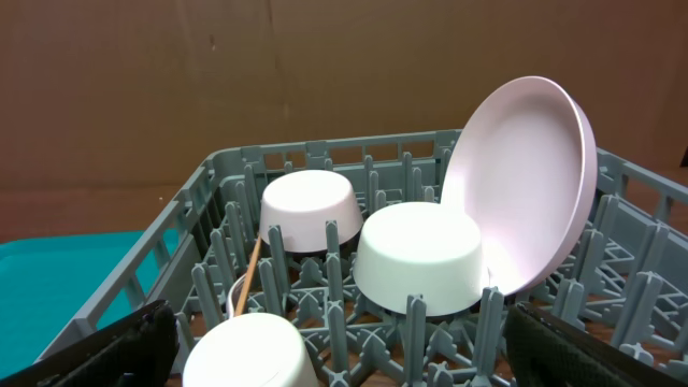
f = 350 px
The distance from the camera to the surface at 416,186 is 0.466 m.
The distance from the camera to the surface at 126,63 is 0.573 m.
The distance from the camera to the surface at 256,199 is 0.490 m.
